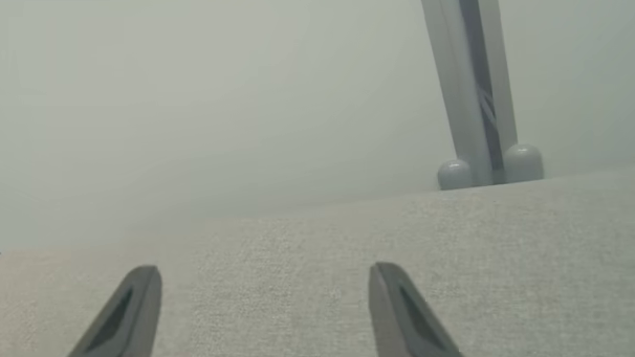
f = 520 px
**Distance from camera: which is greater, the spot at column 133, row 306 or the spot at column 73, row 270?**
The spot at column 73, row 270 is deeper.

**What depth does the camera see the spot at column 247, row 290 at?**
The camera is 12.1 in from the spot at column 247, row 290.

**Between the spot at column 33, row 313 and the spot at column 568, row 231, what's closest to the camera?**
The spot at column 568, row 231 sits closer.

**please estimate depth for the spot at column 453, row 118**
Depth: 24.5 in.

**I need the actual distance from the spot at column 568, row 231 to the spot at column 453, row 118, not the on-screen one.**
Roughly 14.2 in.

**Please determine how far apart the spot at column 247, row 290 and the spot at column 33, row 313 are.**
Just about 7.7 in.

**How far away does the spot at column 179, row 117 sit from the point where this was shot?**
Close to 28.3 in.

